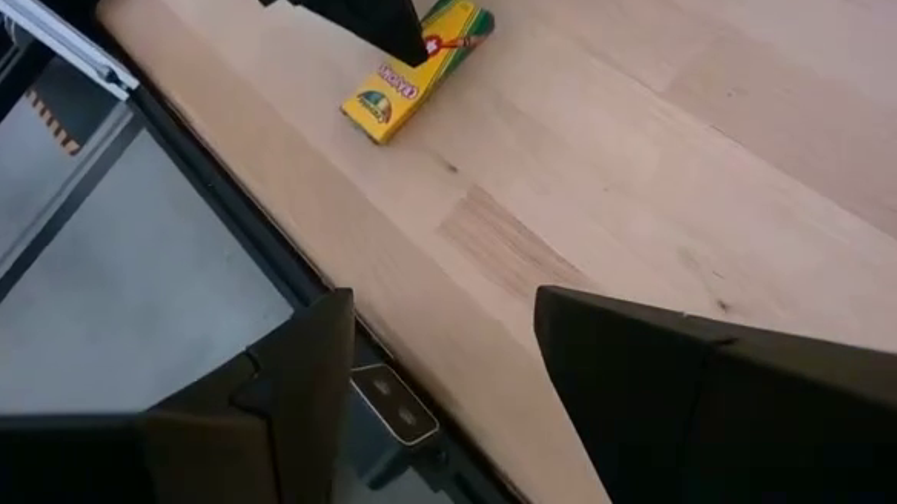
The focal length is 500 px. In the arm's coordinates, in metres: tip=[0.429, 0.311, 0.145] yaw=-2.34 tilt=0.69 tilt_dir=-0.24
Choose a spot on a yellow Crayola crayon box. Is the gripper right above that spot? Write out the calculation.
Yellow Crayola crayon box: at (397, 88)
Where the gripper would land: (544, 326)
Error right in the image ≈ -0.076 m
Error up in the image ≈ 0.137 m
Image right, in the arm's axes = (cos(yaw), sin(yaw)) = (cos(-2.34), sin(-2.34)) = (-0.696, -0.718)
Image up, in the arm's axes = (-sin(yaw), cos(yaw)) = (0.718, -0.696)
Move = error right · image right + error up · image up = -0.076 · (-0.696, -0.718) + 0.137 · (0.718, -0.696) = (0.151, -0.041) m
Goal = tip + move = (0.429, 0.311) + (0.151, -0.041) = (0.580, 0.270) m
Length of the move = √(0.151² + (-0.041)²) = 0.156 m
Lined up (within 0.02 m)? 0.156 ≥ 0.02, so no
